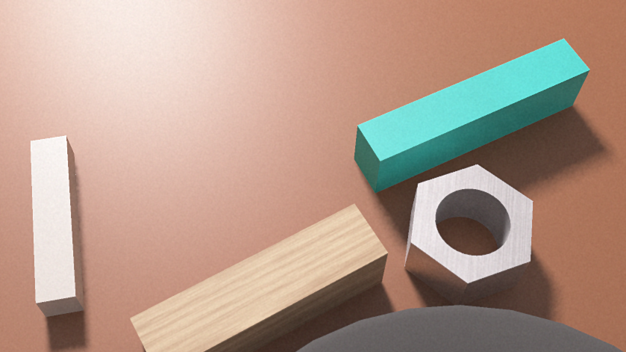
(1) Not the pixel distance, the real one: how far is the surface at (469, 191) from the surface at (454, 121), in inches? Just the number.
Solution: 1.0
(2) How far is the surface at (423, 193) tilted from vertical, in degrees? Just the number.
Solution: 90
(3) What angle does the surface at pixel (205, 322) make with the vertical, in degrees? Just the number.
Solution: 90
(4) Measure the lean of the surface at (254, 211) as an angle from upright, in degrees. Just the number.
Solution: 90
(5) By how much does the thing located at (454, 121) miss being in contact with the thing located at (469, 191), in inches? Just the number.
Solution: 0.5
